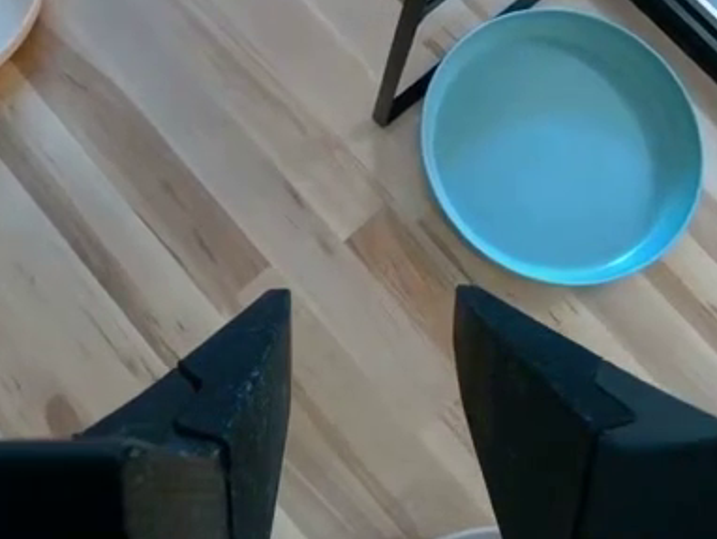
the blue plate at column 560, row 132 z-depth: 0.41 m
the blue plate at column 560, row 132 left or right of hand: Right
